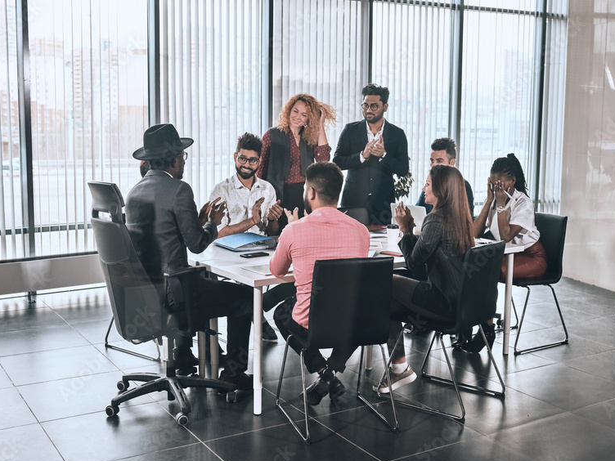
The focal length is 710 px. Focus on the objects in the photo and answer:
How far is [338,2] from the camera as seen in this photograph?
23.8ft

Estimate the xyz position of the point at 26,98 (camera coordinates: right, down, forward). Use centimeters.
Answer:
(-237, -112, 605)

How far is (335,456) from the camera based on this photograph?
3.41 meters

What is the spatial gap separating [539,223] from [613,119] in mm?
2133

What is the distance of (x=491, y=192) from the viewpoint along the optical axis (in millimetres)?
5082

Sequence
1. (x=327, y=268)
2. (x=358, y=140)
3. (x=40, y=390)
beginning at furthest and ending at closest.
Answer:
1. (x=358, y=140)
2. (x=40, y=390)
3. (x=327, y=268)

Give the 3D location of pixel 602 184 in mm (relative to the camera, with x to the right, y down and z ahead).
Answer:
(2918, -458, 7042)

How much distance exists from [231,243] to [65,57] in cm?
284

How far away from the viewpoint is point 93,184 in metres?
5.45

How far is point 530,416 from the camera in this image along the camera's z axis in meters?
3.90

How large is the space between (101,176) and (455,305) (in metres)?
3.82

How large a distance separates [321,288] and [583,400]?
73.0 inches

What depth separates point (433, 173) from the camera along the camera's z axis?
390cm

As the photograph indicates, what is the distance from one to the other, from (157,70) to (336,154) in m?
1.92

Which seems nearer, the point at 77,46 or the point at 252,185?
the point at 252,185

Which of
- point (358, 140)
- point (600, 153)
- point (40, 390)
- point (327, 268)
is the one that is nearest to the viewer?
point (327, 268)

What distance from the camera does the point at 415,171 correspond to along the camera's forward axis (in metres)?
7.88

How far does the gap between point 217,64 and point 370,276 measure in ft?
12.9

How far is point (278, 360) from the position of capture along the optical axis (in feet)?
15.8

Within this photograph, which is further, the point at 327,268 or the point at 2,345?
the point at 2,345

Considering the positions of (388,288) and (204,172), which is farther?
(204,172)

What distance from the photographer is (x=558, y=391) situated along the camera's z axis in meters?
4.29

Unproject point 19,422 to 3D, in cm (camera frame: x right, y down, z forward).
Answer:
(-150, 100, 375)
